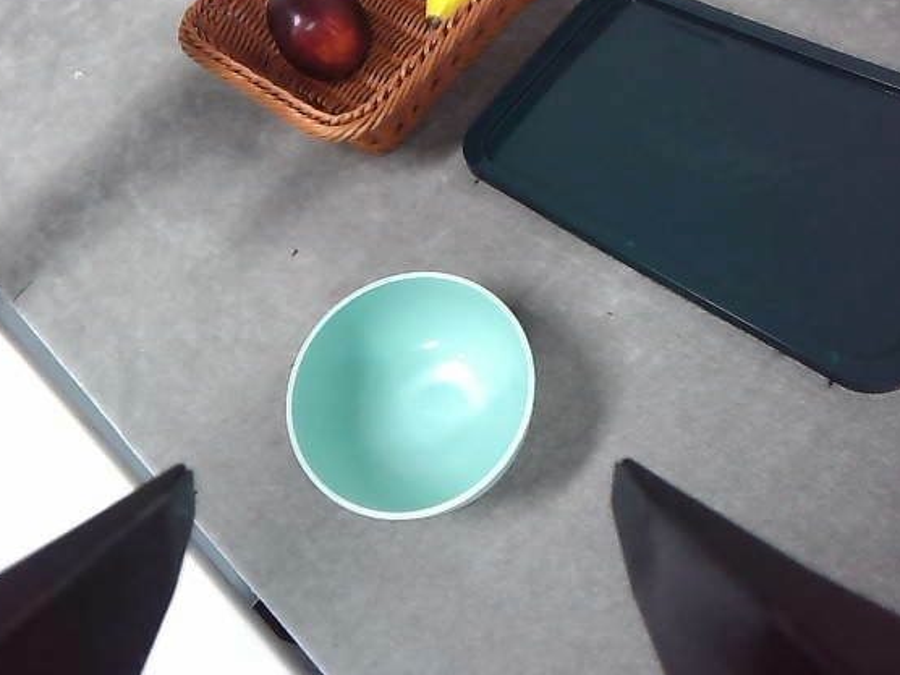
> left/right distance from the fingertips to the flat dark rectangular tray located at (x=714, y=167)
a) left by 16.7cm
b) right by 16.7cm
b
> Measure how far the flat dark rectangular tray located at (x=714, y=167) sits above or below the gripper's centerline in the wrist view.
Up by 0.1cm
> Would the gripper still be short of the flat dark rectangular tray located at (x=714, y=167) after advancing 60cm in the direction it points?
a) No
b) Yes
a
